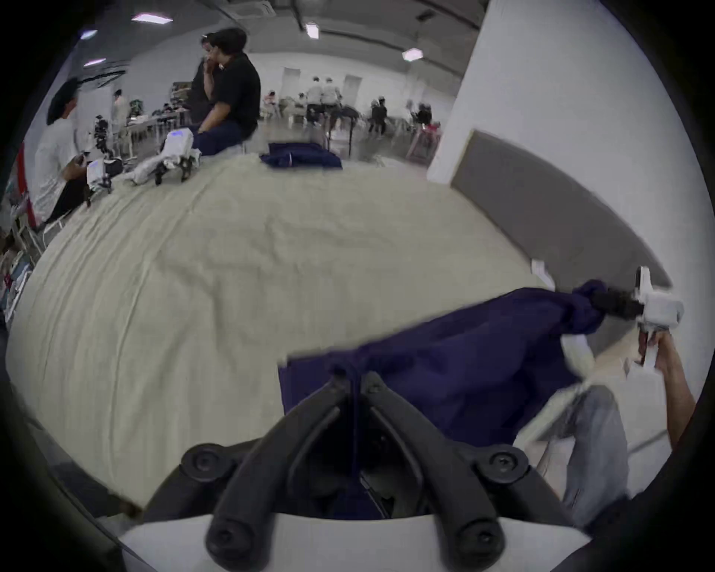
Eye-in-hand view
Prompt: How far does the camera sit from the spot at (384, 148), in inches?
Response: Somewhere near 163.1 inches.

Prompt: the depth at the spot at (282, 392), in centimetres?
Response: Roughly 20.5 centimetres.

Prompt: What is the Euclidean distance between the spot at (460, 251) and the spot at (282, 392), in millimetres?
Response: Around 510 millimetres.

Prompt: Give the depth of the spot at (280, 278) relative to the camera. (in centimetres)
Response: I'd say 31.5 centimetres.

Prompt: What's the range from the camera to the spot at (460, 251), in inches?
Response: I'd estimate 20.1 inches.

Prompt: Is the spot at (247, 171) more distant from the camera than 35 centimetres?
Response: Yes.

